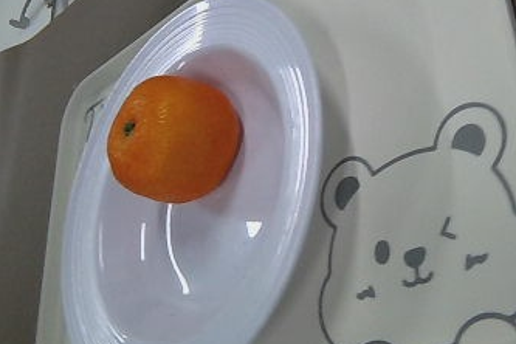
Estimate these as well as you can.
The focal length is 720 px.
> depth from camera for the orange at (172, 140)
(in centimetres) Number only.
38.0
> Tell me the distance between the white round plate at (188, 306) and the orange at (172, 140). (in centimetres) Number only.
9.7
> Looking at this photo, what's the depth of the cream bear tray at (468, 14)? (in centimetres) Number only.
32.8
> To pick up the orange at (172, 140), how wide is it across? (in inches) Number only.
2.7
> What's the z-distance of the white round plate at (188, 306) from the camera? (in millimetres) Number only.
402
